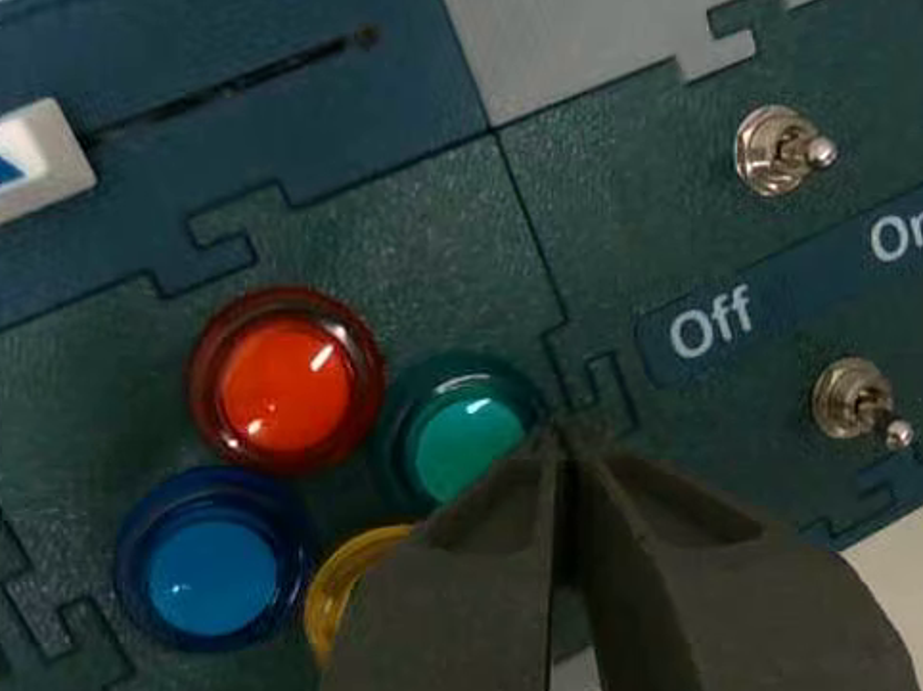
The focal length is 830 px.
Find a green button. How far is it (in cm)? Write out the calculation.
Pixel: (470, 429)
Edge pixels: (416, 476), (503, 401)
Size in the image = sqrt((503 - 416)^2 + (476 - 401)^2) = 115 px
Actual size: about 2.0 cm
Depth = focal length * actual size / size in the image = 830 * 2.0 / 115 = 14.4 cm
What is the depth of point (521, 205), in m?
0.148
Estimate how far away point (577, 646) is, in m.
0.163
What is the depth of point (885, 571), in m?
0.286
